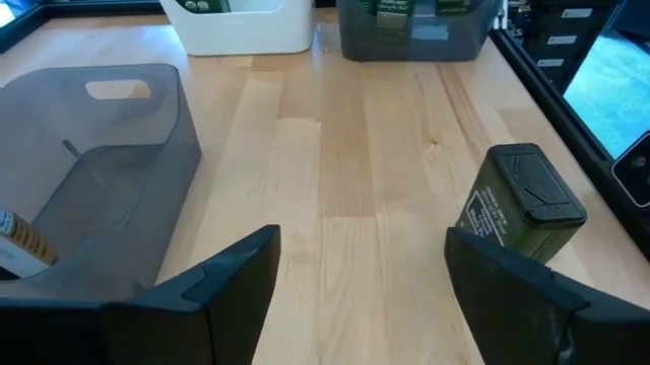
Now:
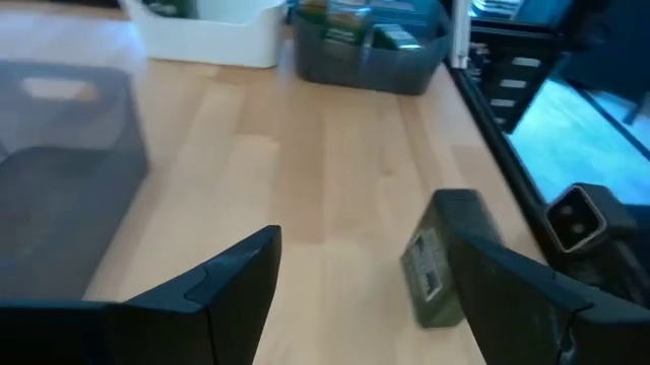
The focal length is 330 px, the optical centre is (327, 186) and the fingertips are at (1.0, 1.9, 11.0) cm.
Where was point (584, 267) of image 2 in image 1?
out of view
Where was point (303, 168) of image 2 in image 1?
[347, 144]
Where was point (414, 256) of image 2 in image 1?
[471, 218]
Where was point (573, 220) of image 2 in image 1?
[646, 172]
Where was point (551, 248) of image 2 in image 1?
[622, 205]
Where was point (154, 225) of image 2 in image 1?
[212, 207]
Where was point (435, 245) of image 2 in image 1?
[493, 204]
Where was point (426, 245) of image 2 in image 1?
[482, 206]
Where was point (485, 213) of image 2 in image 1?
[548, 167]
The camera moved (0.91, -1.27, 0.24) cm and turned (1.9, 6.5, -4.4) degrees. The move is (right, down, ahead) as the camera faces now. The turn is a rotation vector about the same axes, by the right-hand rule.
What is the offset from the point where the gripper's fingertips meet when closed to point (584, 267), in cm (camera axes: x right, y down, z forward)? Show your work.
Match in image 1: out of view, so can't triangulate
Depth ≈ 25.5 cm
Right of the camera ≈ 20.1 cm
Down from the camera ≈ 6.3 cm
From the fingertips = (right, down, depth) - fingertips = (20.1, 6.3, 25.5) - (1.0, 1.9, 11.0) = (19.1, 4.4, 14.5) cm
Is that point where the fingertips would close? no
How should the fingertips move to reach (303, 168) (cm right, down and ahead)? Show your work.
Match in image 1: (347, 144)
Lens distortion: small
With the camera's turn undone = (347, 144) rotated by (-1.9, -6.5, 4.4) degrees = (312, 155)
Shift in y = 155 - 168 = -13 px
Pixels from centre = 155 - 186 = -31 px
Depth = (focal length × move down - pixels from centre × move ahead) / shift = (330 × (-1.27) - (-31) × 0.24) / (-13) = (-419.1 - (-7.44)) / (-13) = -411.66 / (-13) = 31.7 cm
Right of the camera = (x - centre x) × depth / focal length = (303 - 327) × 31.7 / 330 = -2.3 cm
Down from the camera = (y - centre y) × depth / focal length = (168 - 186) × 31.7 / 330 = -1.7 cm
From the fingertips = (right, down, depth) - fingertips = (-2.3, -1.7, 31.7) - (1.0, 1.9, 11.0) = (-3.3, -3.6, 20.7) cm
Is that point where the fingertips would close? no
